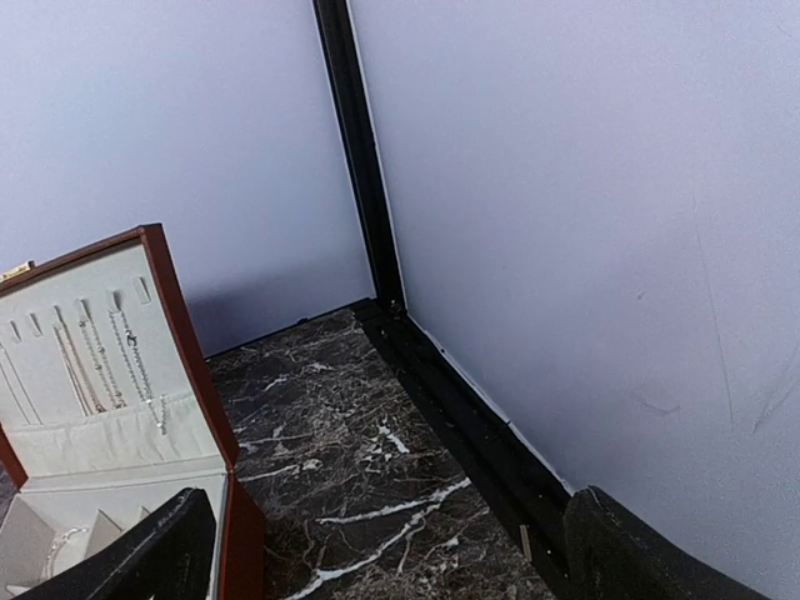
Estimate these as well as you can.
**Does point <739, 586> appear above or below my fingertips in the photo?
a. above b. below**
b

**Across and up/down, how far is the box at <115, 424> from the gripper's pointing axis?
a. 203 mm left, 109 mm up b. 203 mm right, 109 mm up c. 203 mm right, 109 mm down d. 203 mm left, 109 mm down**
d

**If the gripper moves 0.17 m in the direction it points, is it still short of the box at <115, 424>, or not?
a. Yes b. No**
b

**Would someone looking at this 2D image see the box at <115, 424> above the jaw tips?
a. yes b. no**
a

